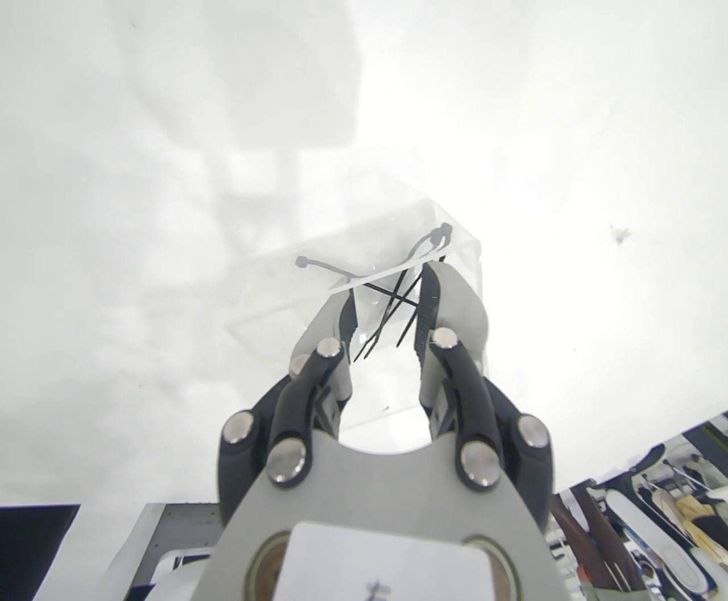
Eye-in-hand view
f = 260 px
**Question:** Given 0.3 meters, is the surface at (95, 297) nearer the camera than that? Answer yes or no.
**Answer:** yes

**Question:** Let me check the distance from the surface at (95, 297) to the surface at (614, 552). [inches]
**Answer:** Roughly 119.7 inches in a straight line.

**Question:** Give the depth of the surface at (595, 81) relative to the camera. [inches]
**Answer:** Around 4.0 inches.

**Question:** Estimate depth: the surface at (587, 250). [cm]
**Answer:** It's roughly 15.1 centimeters from the lens.

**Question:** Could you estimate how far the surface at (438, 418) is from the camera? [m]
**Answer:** About 0.076 meters.

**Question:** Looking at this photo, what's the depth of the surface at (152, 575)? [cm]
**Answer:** 34.7 centimeters.

